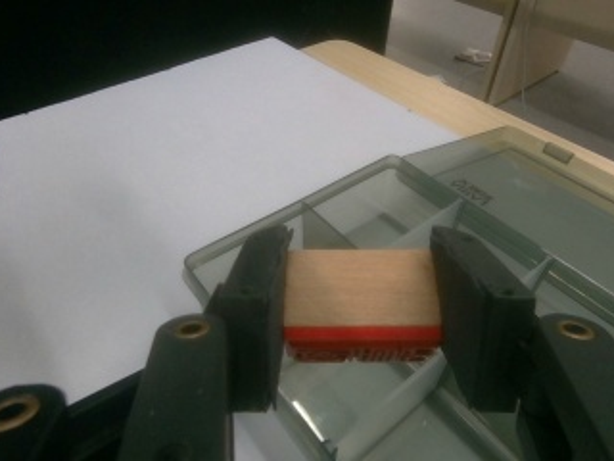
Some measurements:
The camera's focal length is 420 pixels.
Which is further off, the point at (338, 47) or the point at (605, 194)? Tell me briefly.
The point at (338, 47), it's more distant.
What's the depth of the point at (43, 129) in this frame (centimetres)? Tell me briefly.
Maybe 32.7 cm.
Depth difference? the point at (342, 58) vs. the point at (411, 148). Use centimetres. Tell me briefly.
It's 16.0 cm farther away.
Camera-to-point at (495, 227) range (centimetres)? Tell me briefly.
It's roughly 19.5 cm from the lens.
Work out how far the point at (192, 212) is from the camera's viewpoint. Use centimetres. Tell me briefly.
It's 26.2 cm away.
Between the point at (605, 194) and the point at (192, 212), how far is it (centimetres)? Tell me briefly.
Just about 26.8 cm.
